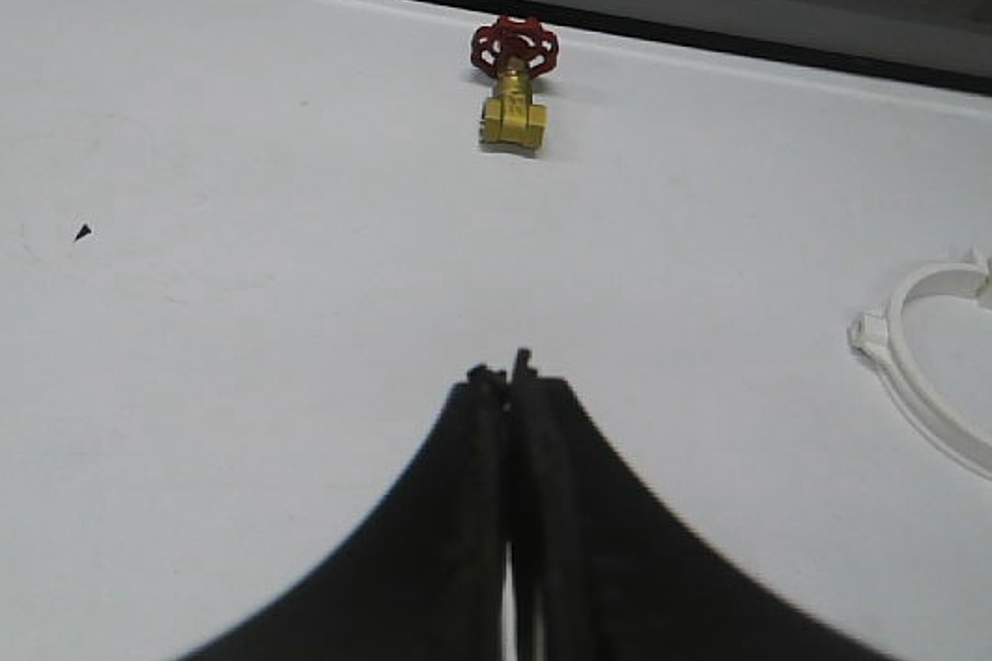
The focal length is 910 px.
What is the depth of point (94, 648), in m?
0.305
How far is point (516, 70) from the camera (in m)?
0.518
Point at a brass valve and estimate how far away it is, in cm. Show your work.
Pixel: (516, 49)
Opposite edges: (500, 143), (519, 20)
Size in pixels = sqrt((519 - 500)^2 + (143 - 20)^2) = 124 px
Actual size ≈ 7.3 cm
Distance = focal length * actual size / size in pixels = 910 * 7.3 / 124 = 53.6 cm
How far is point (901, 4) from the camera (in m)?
0.586
